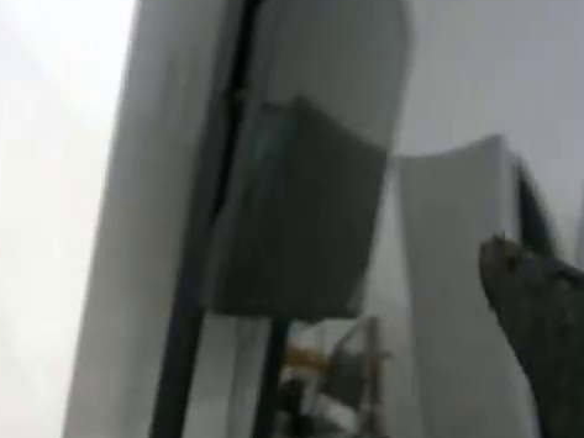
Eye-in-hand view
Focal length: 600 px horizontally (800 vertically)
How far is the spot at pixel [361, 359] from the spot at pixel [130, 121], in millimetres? Around 1879 mm
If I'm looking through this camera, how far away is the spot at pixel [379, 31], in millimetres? Around 1211 mm
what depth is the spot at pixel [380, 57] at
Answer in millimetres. Around 1253 mm
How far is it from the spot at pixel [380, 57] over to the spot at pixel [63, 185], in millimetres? Around 689 mm
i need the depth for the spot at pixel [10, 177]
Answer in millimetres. Around 854 mm
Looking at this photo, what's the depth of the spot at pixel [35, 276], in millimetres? Around 826 mm
